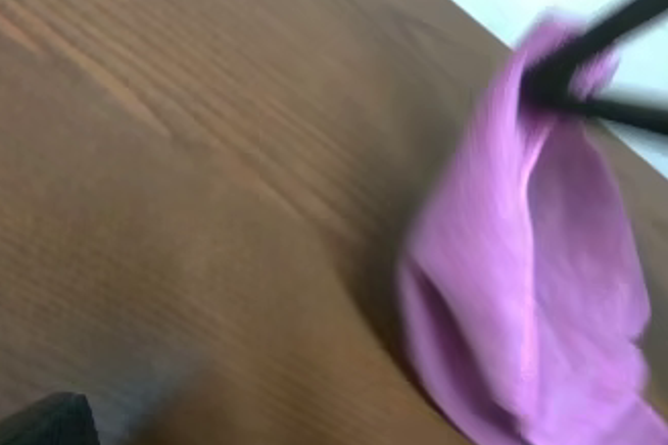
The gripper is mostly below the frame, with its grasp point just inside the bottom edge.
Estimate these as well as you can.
Give the distance from the end effector fingertips to the cloth seen at <523, 297>. (in centimetres) A rough figure will do.
15 centimeters
